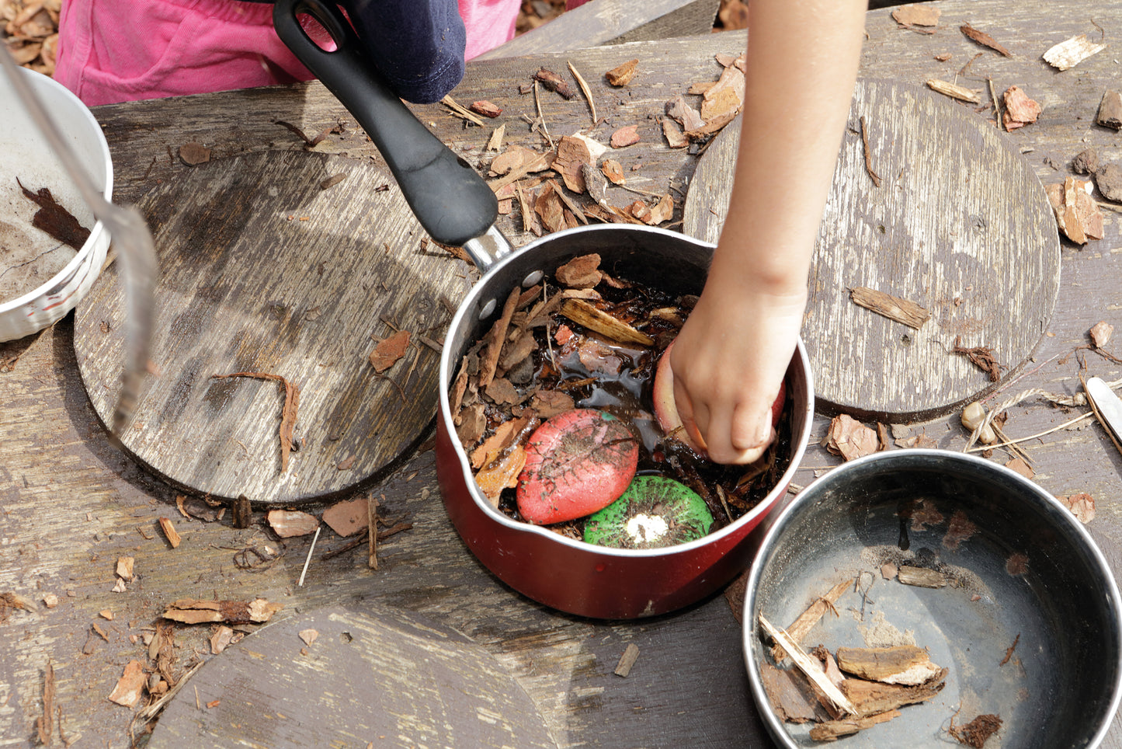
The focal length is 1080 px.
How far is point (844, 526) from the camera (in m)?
0.505
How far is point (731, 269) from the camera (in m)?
0.432
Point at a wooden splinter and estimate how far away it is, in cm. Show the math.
Location: (808, 666)
Endpoints: (759, 614), (854, 714)
Apparent span = sqrt((854 - 759)^2 + (714 - 614)^2) = 138 px
Real span: about 6.1 cm
Distance from the camera = focal length * real span / apparent span = 1080 * 6.1 / 138 = 47.7 cm
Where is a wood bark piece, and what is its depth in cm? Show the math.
Location: (221, 611)
Endpoints: (161, 614), (283, 607)
Apparent span = sqrt((283 - 161)^2 + (614 - 607)^2) = 122 px
Real span: about 5.5 cm
Distance from the camera = focal length * real span / apparent span = 1080 * 5.5 / 122 = 48.7 cm
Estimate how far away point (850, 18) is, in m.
0.401
